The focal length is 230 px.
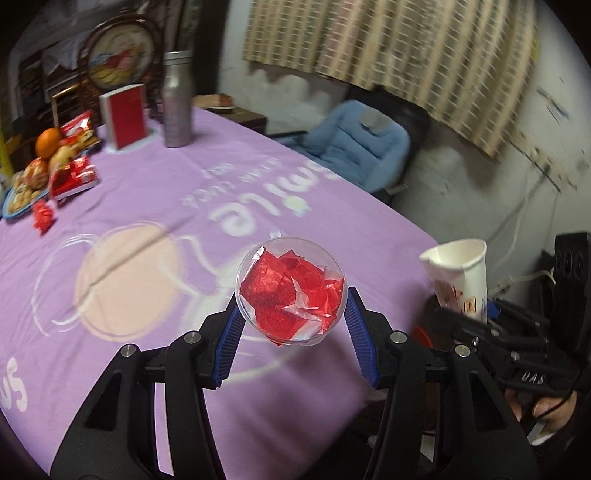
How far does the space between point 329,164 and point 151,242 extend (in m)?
0.850

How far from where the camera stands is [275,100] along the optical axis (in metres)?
1.248

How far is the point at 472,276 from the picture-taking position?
0.110 metres

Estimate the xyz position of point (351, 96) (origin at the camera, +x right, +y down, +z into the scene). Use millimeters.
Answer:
(238, -599, 823)

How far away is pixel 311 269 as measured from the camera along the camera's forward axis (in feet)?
0.384

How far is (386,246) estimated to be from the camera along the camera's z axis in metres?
0.294

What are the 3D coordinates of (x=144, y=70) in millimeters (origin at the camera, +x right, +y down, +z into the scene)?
(-415, -455, 391)

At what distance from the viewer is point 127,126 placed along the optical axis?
37.7cm

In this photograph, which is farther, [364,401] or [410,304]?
[410,304]

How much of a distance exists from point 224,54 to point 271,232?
5.919 ft

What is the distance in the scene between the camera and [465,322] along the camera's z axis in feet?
0.364

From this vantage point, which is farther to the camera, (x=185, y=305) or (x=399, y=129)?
(x=399, y=129)

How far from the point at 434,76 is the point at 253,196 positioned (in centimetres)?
79.2

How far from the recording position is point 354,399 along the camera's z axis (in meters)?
0.159

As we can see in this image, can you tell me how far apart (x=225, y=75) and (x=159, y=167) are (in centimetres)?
156.1

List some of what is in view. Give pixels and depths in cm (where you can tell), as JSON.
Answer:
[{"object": "blue padded chair", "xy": [355, 148], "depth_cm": 84.6}, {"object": "purple tablecloth", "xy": [148, 185], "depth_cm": 31.5}, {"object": "red box", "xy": [124, 115], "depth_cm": 35.0}, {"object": "metal bottle", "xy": [177, 107], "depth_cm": 35.6}, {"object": "loose red wrapper", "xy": [43, 218]}, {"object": "paper cup", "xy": [460, 281], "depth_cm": 11.7}]

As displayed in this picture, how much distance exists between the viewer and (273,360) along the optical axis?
0.179 m
